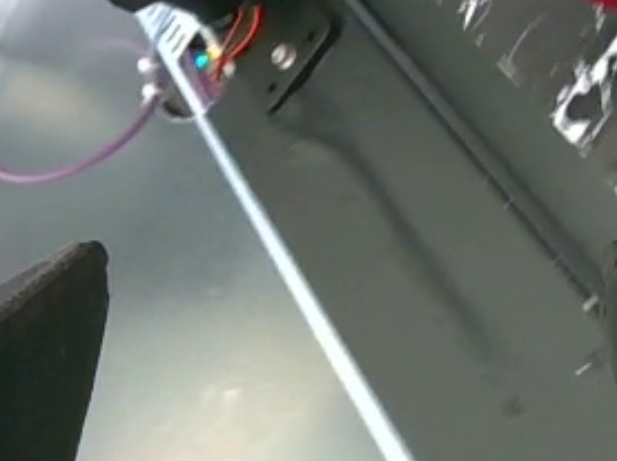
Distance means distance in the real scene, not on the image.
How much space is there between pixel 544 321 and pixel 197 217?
25.3 cm

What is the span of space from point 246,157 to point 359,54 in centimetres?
10.1

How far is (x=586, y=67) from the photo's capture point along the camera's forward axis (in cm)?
38.9

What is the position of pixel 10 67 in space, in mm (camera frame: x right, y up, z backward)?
(-263, 145, -776)

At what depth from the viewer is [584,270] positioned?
38.2cm

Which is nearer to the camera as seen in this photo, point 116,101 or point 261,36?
point 261,36

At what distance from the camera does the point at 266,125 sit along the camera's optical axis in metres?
0.530

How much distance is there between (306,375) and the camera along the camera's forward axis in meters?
0.480

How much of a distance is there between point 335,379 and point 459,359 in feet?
0.255

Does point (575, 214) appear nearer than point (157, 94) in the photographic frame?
Yes

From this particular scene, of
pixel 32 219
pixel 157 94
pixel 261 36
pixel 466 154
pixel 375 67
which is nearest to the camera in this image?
pixel 466 154

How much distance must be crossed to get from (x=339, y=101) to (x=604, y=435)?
9.04 inches

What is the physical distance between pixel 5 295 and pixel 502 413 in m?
0.312

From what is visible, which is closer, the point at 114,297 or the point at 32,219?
the point at 114,297

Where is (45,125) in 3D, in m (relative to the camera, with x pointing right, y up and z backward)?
(-0.213, 0.086, -0.716)

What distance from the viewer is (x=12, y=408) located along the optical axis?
0.114 meters

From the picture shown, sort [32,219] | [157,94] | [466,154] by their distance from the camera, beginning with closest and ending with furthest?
[466,154] < [157,94] < [32,219]

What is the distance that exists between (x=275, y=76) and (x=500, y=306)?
20.5 cm

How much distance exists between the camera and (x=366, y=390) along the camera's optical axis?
0.450m

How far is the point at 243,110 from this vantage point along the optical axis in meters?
0.545

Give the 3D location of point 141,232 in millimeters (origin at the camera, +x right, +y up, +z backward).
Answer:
(-113, -1, -602)

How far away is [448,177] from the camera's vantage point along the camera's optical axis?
17.05 inches

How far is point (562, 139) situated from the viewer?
0.395 m
